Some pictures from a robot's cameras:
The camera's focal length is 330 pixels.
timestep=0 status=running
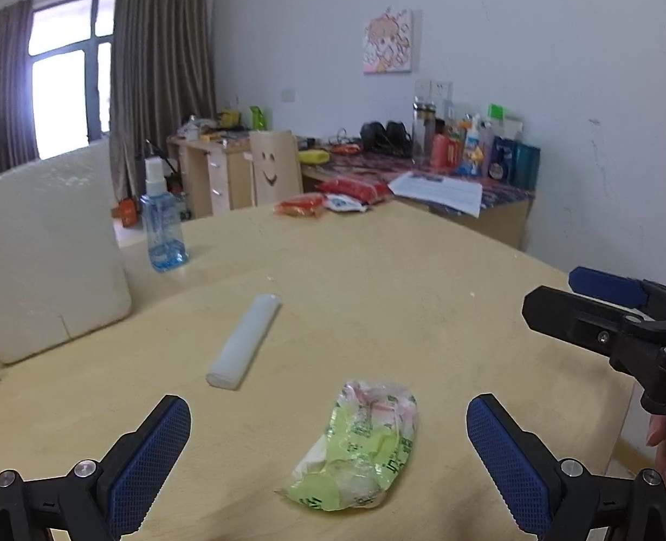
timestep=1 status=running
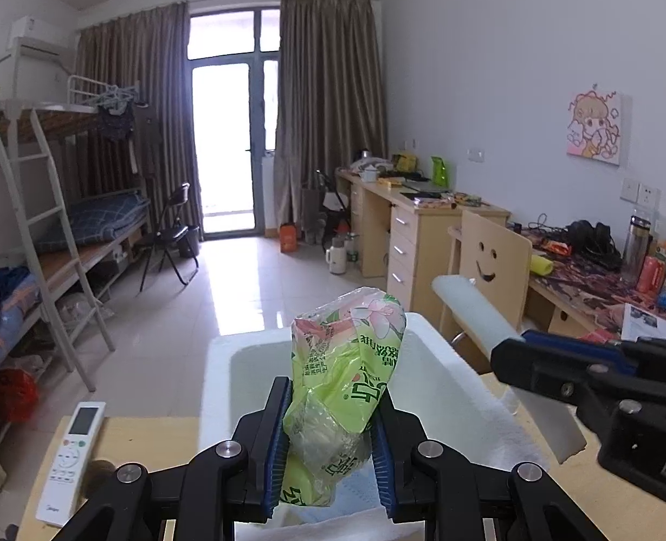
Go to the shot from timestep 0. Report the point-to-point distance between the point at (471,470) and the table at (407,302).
17.7 cm

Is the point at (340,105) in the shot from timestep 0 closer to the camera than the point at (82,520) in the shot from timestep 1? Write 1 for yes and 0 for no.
0

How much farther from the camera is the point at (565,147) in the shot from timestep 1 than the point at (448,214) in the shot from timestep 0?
52.9 cm

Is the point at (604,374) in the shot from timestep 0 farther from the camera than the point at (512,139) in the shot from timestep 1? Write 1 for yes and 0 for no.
0

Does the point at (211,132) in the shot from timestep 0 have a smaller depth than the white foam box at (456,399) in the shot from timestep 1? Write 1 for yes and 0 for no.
0

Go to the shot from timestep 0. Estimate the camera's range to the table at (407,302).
30.9 cm

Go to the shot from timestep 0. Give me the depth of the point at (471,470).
15.2 cm

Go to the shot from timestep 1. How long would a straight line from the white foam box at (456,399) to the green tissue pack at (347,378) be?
13.7 cm

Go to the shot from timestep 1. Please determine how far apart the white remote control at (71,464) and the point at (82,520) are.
34.3 cm

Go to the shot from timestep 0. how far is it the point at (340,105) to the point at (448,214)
125.7 cm

